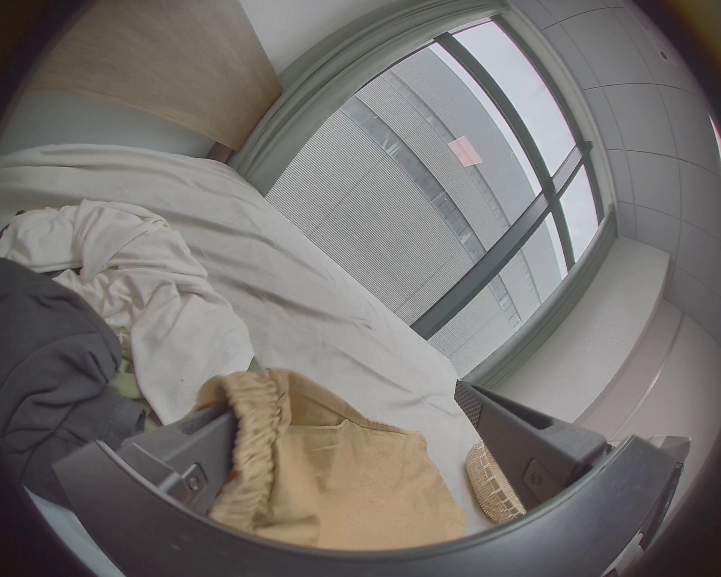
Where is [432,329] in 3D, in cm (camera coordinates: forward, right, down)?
(130.5, 51.1, 28.6)

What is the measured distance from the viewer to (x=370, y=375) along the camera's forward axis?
1.374 feet

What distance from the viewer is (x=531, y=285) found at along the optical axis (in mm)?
1309

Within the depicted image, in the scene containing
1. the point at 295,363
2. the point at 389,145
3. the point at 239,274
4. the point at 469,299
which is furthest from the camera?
the point at 469,299

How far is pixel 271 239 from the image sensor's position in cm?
55.8

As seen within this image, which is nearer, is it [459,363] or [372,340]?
[372,340]

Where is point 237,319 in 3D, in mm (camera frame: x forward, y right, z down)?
(235, -166, 41)

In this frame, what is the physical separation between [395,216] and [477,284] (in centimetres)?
73.3

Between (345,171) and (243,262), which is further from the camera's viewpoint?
(345,171)

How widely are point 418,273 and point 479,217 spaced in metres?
0.594

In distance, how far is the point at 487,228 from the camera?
47.60 inches

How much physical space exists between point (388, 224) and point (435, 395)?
0.924 m

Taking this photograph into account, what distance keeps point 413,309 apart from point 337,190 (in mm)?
938

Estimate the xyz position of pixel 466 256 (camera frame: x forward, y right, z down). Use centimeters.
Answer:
(127.2, 76.2, -23.1)

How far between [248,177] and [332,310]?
83.2cm

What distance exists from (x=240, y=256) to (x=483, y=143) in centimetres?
152.7

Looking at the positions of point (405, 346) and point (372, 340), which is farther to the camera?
point (405, 346)

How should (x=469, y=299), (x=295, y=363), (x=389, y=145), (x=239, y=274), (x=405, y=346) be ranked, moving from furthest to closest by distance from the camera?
1. (x=469, y=299)
2. (x=389, y=145)
3. (x=405, y=346)
4. (x=239, y=274)
5. (x=295, y=363)

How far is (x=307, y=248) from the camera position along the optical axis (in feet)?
2.681

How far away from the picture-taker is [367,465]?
21.6 cm

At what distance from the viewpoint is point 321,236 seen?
1084 mm

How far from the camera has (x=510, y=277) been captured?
1.253 metres

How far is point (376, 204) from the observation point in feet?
3.501
